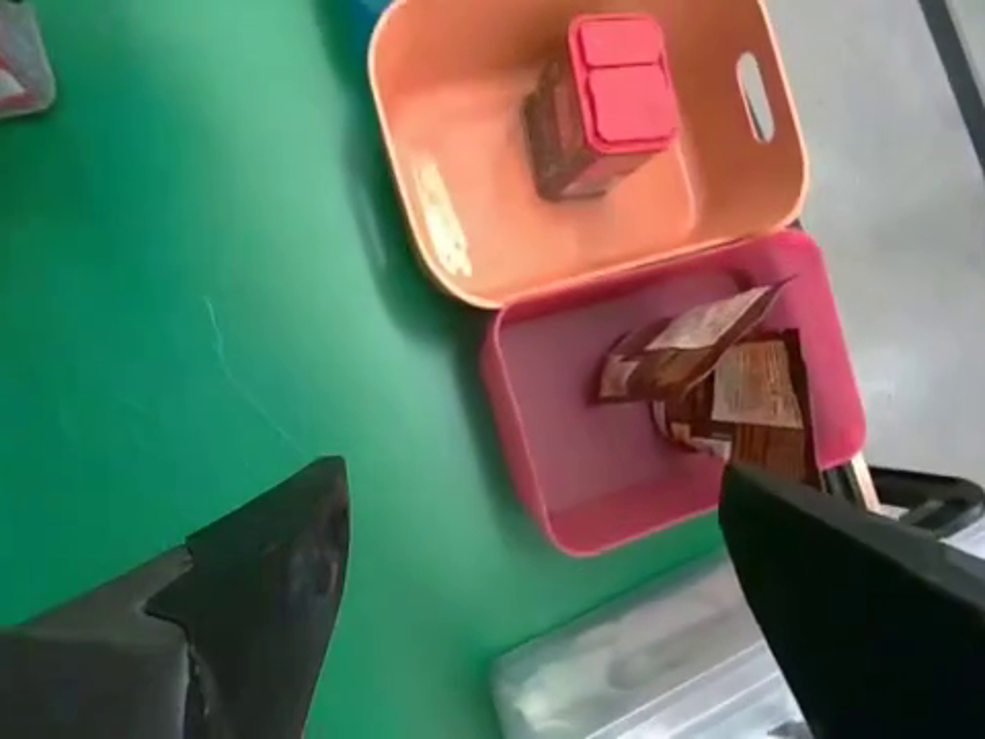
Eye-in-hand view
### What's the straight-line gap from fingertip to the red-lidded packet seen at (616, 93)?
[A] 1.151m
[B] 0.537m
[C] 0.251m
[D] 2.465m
C

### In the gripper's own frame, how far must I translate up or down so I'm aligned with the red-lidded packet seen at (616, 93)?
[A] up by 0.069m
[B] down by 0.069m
A

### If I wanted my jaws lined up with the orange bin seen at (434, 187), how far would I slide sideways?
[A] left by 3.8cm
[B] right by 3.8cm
A

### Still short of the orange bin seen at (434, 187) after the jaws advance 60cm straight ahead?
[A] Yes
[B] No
B

